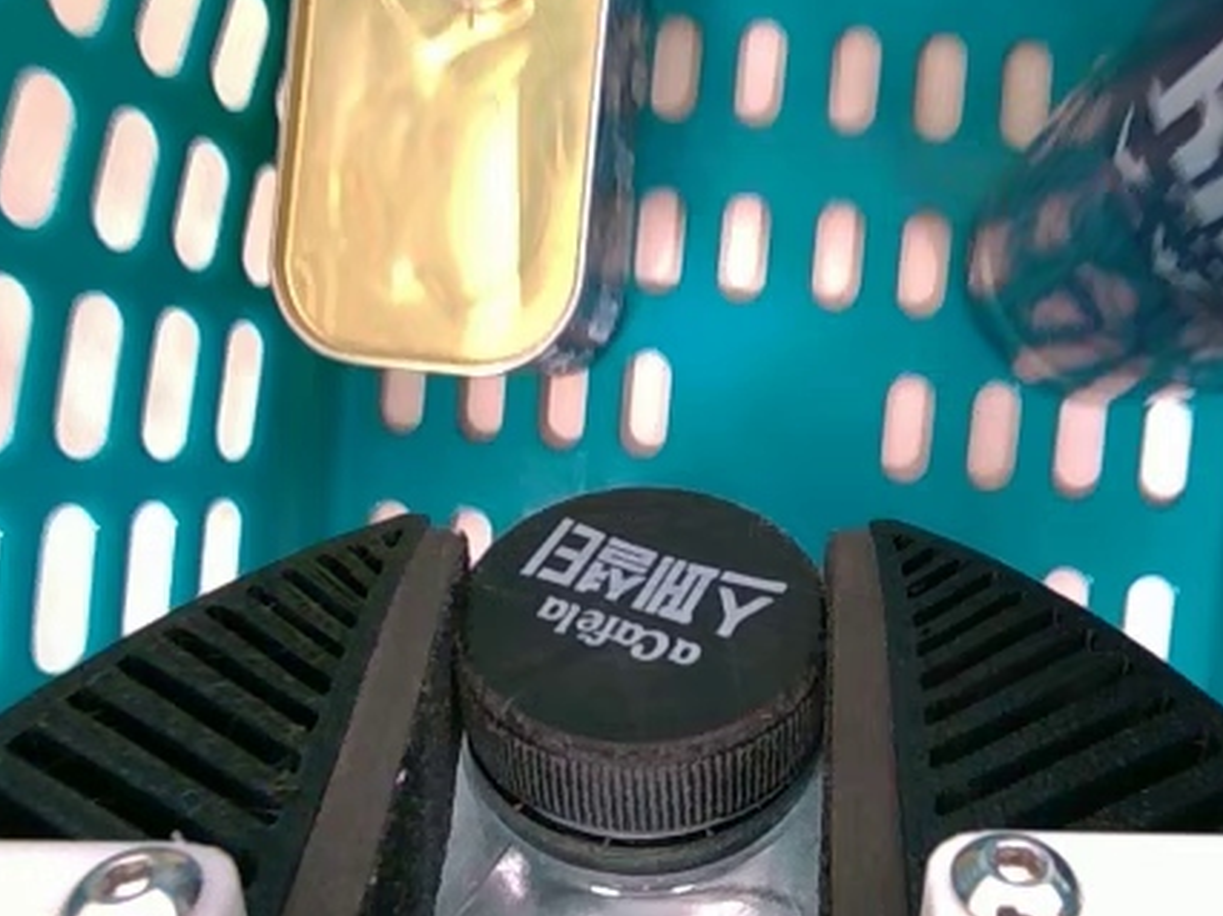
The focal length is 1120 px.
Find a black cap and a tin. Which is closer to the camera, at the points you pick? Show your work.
Black cap: pixel (641, 638), depth ≈ 11.1 cm
Tin: pixel (469, 81), depth ≈ 19.0 cm
Compare the depths: 11.1 < 19.0
Closer: black cap
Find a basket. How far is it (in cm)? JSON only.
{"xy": [78, 423], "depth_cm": 17.3}
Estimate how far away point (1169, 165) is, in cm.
11.6
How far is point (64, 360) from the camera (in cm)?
16.9
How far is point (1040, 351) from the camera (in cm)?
20.4
